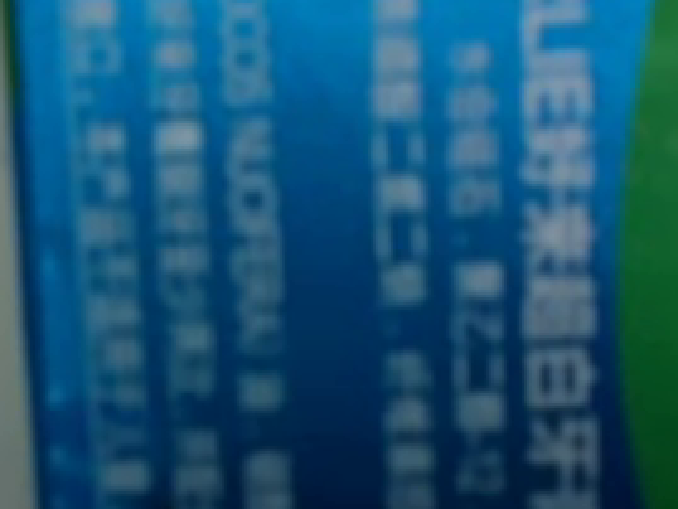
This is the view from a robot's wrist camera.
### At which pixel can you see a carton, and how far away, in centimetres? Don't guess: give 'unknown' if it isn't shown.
column 424, row 394, 8.2 centimetres

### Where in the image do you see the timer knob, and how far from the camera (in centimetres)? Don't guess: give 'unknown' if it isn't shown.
unknown

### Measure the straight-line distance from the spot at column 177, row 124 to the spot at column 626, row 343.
Straight-line distance, the spot at column 177, row 124 to the spot at column 626, row 343: 2.6 centimetres.

